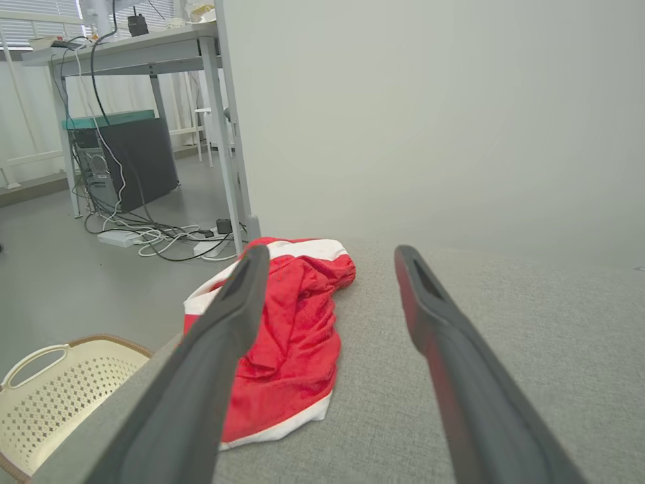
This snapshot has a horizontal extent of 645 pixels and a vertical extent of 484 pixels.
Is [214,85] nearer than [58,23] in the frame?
Yes

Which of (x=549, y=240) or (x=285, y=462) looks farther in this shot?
(x=549, y=240)

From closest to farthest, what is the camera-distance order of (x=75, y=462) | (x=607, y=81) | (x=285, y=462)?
(x=285, y=462), (x=75, y=462), (x=607, y=81)

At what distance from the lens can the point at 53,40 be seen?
1.364 metres

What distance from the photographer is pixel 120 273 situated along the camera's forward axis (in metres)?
1.279

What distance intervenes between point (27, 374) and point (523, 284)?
0.885 metres

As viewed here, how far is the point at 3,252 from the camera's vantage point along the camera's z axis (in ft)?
5.057

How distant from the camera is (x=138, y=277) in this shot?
124.0cm

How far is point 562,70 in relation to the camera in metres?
0.547

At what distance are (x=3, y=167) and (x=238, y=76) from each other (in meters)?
2.304

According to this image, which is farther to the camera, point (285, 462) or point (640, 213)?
point (640, 213)

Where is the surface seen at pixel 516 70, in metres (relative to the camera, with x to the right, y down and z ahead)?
(0.364, -0.323, 0.579)

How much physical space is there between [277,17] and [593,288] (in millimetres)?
806

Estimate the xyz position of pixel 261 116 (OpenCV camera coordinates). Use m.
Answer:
(-0.160, -0.332, 0.872)

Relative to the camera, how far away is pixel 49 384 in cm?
67.0

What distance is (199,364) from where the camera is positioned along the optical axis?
6.8 centimetres

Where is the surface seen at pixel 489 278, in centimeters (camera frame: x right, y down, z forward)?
(20.1, 4.4, 38.3)

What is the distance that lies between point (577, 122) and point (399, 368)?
0.603 meters

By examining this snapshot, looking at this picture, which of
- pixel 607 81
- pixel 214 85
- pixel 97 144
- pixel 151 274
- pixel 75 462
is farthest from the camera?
pixel 97 144

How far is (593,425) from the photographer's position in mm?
208

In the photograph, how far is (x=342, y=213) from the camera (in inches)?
34.74

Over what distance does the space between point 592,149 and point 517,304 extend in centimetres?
45.8

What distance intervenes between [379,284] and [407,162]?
43.9cm
